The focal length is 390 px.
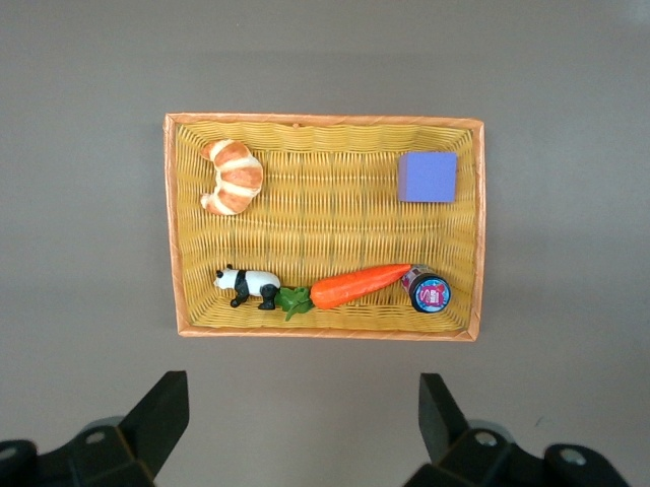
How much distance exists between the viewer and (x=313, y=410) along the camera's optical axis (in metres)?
0.590

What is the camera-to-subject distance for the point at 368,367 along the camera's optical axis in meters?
0.582

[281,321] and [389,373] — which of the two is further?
[389,373]

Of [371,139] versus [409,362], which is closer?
[371,139]

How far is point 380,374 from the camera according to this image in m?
0.584

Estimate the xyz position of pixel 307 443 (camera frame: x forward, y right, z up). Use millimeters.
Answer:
(596, -32, -299)

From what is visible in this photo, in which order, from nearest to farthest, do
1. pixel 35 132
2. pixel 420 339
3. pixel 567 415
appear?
pixel 420 339
pixel 35 132
pixel 567 415

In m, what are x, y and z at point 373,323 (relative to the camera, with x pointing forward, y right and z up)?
(0.533, 0.061, -0.102)

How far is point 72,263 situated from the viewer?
56.0cm

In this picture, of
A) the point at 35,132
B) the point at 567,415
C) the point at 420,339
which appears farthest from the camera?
the point at 567,415

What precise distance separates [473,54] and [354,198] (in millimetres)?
253

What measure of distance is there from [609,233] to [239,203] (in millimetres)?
524

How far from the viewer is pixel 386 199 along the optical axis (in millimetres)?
548

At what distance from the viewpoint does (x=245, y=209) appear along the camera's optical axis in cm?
54.5

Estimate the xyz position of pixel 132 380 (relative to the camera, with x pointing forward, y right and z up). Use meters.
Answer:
(0.582, -0.291, -0.198)

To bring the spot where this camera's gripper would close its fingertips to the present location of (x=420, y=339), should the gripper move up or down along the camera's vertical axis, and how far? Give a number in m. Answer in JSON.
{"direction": "down", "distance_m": 0.056}

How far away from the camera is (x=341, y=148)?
53.0 cm

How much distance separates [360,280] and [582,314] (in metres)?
0.338

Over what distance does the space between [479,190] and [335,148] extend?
0.635 feet

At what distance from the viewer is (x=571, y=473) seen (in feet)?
0.294

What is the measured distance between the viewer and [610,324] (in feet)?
1.895

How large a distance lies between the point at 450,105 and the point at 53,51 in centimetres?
54.3

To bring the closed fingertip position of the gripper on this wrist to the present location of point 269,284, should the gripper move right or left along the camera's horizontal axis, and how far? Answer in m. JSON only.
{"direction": "left", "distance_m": 0.068}

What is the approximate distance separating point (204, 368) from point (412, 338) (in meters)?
0.308

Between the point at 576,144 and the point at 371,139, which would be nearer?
the point at 371,139

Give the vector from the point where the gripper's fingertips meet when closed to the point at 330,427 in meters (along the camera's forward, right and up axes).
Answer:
(0.429, 0.014, -0.210)

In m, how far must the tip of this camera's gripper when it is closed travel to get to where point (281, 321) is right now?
0.363
